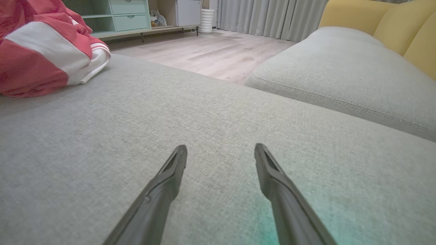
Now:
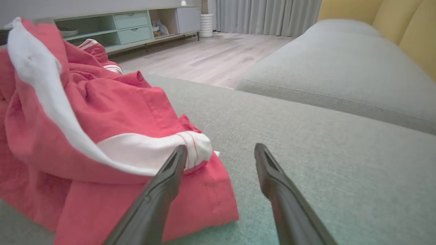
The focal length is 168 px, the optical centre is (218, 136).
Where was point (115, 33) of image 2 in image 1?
[110, 18]
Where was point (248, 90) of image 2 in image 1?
[259, 89]
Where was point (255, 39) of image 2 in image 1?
[255, 40]
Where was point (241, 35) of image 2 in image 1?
[241, 34]
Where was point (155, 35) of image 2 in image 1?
[152, 25]
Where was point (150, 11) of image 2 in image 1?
[149, 0]
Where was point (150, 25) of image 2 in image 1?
[147, 14]
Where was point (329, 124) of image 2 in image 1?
[382, 140]
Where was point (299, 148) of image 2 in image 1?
[364, 175]
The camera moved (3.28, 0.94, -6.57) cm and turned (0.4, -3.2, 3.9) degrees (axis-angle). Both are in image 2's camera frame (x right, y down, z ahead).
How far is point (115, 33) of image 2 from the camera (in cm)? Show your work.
Match in image 1: (110, 18)
Lens distortion: small
Corrected for the turn = (110, 18) rotated by (-0.4, 3.2, -3.9) degrees = (116, 31)
Disparity in y = 31 - 33 = -2 px, too small to triangulate
Depth: about 175.8 cm
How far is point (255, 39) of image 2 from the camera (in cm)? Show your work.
Match in image 1: (255, 40)
Lens distortion: small
Corrected for the turn = (255, 40) rotated by (-0.4, 3.2, -3.9) degrees = (258, 38)
Disparity in x = 258 - 255 = 3 px, too small to triangulate
Depth: about 279.9 cm
